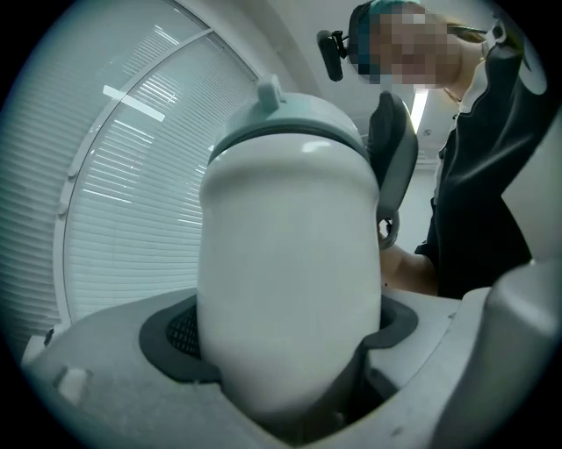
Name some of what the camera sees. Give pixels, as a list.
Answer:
- bottle [285, 263]

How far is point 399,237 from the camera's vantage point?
2171mm

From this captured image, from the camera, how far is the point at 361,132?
2.185 m
